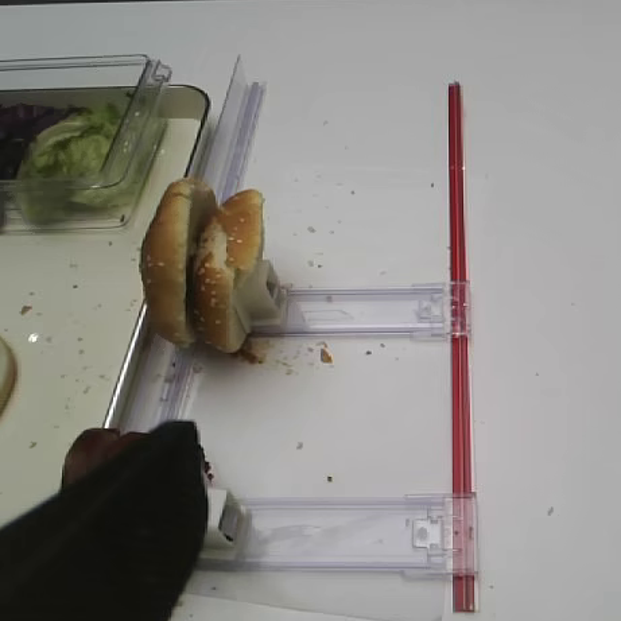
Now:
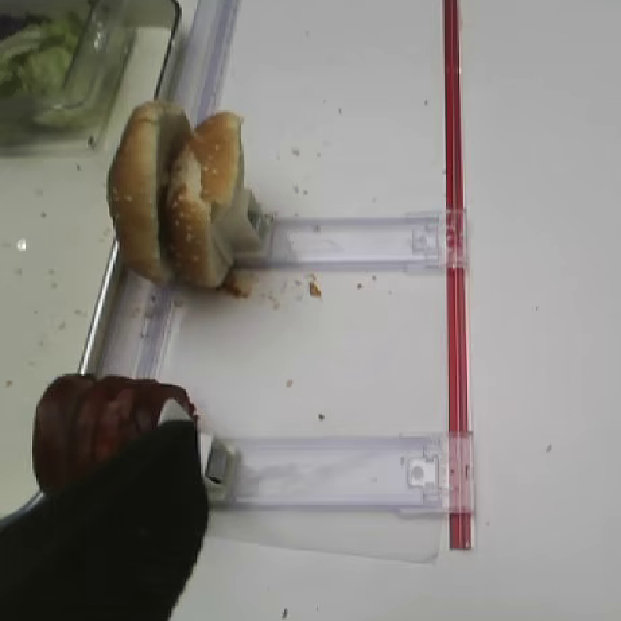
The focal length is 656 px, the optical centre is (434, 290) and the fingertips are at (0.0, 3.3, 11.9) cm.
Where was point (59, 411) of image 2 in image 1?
[85, 460]
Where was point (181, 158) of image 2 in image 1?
[208, 230]
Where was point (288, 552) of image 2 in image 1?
[295, 614]
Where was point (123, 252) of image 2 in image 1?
[151, 315]
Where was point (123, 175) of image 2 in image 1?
[156, 243]
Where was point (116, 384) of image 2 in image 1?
[137, 436]
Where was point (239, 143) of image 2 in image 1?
[261, 217]
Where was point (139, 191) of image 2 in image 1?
[170, 258]
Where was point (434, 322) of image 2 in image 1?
[439, 387]
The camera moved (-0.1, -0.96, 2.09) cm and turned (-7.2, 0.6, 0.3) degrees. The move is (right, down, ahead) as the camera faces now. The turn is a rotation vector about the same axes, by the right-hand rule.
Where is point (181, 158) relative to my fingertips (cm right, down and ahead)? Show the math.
Match in image 1: (208, 230)
Lens distortion: small
Without the rotation = (208, 230) rotated by (7.2, -0.6, -0.3) degrees = (195, 146)
Parallax in x = 195 − 181 = 14 px
Pixels from centre = 195 − 434 = -239 px
Depth = (focal length × move right − pixels from centre × move ahead) / parallax = (656 × (-0.1) − (-239) × 2.09) / 14 = (-65.6 − (-499.51)) / 14 = 433.91 / 14 = 31.0 cm
Right of the camera = (x − centre x) × depth / focal length = (181 − 434) × 31.0 / 656 = -12.0 cm
Down from the camera = (y − centre y) × depth / focal length = (158 − 290) × 31.0 / 656 = -6.2 cm
From the fingertips = (right, down, depth) − fingertips = (-12.0, -6.2, 31.0) − (0.0, 3.3, 11.9) = (-12.0, -9.5, 19.1) cm
Is that point where the fingertips would close? no
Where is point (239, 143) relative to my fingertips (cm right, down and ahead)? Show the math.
Match in image 1: (261, 217)
Lens distortion: small
Without the rotation = (261, 217) rotated by (7.2, -0.6, -0.3) degrees = (249, 133)
Parallax in x = 249 − 239 = 10 px
Pixels from centre = 249 − 434 = -185 px
Depth = (focal length × move right − pixels from centre × move ahead) / parallax = (656 × (-0.1) − (-185) × 2.09) / 10 = (-65.6 − (-386.65)) / 10 = 321.05 / 10 = 32.1 cm
Right of the camera = (x − centre x) × depth / focal length = (239 − 434) × 32.1 / 656 = -9.5 cm
Down from the camera = (y − centre y) × depth / focal length = (143 − 290) × 32.1 / 656 = -7.2 cm
From the fingertips = (right, down, depth) − fingertips = (-9.5, -7.2, 32.1) − (0.0, 3.3, 11.9) = (-9.5, -10.5, 20.2) cm
Is that point where the fingertips would close? no
